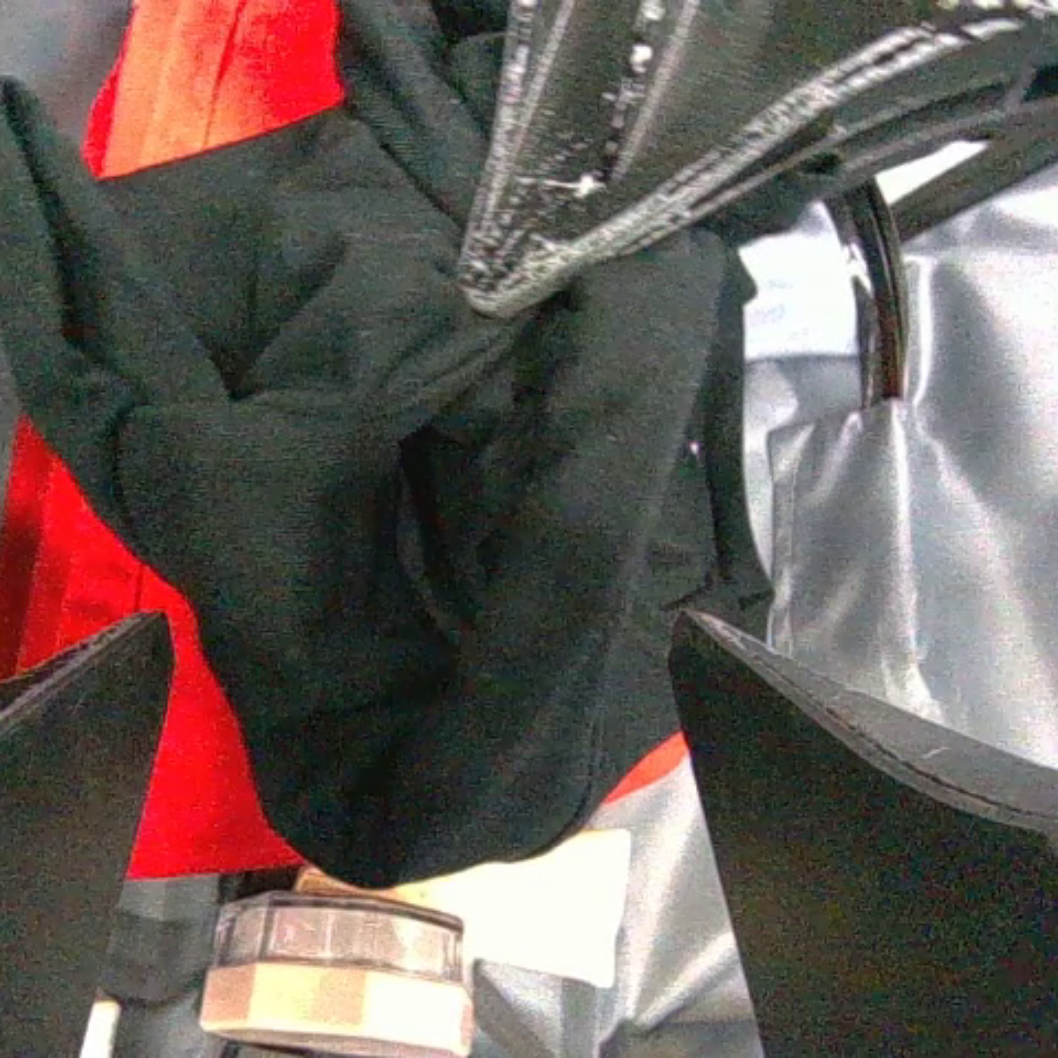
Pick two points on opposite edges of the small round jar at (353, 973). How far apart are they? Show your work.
True span ~ 6.5 cm
Edges: (206, 973), (470, 973)
Span in pixels = 470 - 206 = 264 px
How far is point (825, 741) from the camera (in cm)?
9.2
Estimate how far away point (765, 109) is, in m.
0.125
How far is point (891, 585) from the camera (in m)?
0.355
